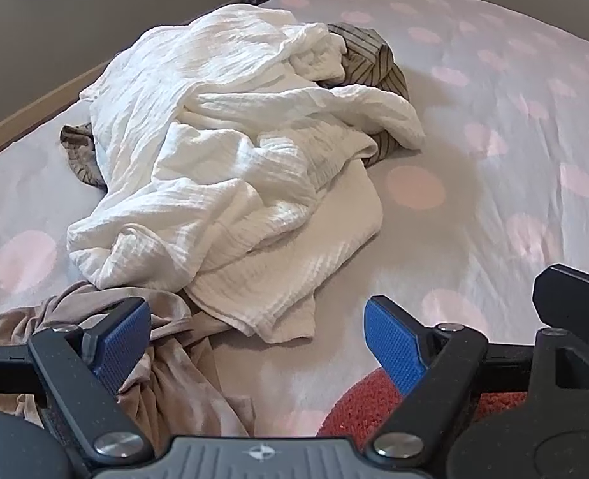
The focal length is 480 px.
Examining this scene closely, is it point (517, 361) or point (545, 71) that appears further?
point (545, 71)

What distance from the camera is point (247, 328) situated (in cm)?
34.0

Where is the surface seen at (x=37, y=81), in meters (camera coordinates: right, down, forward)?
(-0.788, -0.472, 1.250)

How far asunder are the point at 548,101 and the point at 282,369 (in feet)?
2.223

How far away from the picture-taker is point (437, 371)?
0.082 metres

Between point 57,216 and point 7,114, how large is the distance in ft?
3.469

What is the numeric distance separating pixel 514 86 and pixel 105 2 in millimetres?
1305

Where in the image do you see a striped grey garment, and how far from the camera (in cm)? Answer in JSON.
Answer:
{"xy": [370, 54], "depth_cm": 62.7}

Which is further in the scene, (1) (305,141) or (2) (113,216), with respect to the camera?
(1) (305,141)

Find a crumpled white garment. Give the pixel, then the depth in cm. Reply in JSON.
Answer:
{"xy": [244, 162], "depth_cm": 40.9}

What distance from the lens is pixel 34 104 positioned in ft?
4.192

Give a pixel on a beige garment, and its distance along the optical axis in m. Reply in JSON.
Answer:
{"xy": [161, 373], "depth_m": 0.289}

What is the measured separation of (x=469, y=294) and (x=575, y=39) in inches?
42.12

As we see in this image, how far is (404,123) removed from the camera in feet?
1.742

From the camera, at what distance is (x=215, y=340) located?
0.348 metres

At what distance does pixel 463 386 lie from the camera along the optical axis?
0.251 feet

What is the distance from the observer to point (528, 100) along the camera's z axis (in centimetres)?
71.3

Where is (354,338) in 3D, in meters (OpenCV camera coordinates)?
(0.047, 0.078, 0.367)

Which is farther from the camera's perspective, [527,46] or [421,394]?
[527,46]

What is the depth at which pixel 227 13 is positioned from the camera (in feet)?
1.844
